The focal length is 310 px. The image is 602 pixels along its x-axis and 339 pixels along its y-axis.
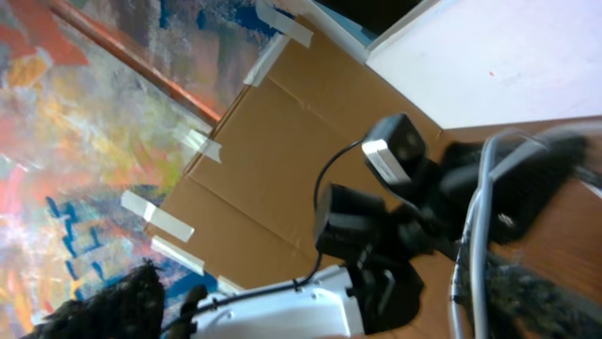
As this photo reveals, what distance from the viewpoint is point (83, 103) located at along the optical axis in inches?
33.33

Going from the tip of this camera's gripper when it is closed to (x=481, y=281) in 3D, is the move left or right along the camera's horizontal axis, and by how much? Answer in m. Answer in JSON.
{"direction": "right", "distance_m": 0.047}

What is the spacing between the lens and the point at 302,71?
94.2 cm

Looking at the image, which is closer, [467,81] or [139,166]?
[467,81]

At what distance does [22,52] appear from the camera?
2.664ft

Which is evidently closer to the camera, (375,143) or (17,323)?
(375,143)

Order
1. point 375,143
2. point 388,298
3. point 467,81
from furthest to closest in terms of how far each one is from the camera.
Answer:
point 467,81, point 388,298, point 375,143

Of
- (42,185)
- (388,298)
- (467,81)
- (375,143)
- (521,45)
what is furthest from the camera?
(42,185)

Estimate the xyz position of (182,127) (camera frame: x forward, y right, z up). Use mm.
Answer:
(897, -341, 118)

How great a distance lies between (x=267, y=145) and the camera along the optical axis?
938mm

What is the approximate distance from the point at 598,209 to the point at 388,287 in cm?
42.4

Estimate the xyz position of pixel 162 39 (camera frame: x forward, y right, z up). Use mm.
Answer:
(871, -390, 370)

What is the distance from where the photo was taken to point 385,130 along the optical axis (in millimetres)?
236

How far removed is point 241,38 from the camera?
90.7 cm

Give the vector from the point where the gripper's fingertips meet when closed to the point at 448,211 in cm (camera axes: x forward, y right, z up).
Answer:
(13.3, 11.3, 0.2)

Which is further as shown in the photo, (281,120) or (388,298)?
(281,120)

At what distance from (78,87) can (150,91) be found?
0.188 metres

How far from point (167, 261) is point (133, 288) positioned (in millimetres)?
939

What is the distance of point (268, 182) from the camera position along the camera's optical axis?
37.25 inches

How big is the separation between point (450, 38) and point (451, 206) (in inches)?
21.92

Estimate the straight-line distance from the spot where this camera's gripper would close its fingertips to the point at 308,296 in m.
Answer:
0.242

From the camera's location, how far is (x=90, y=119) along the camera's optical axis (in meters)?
0.853

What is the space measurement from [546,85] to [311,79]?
1.906 feet

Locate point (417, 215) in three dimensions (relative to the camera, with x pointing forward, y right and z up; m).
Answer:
(0.251, 0.098, -0.039)

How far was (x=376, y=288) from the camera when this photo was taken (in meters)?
0.303

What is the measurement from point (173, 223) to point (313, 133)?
50.4cm

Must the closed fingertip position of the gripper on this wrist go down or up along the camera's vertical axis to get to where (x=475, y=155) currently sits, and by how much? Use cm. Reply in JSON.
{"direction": "up", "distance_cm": 4.4}
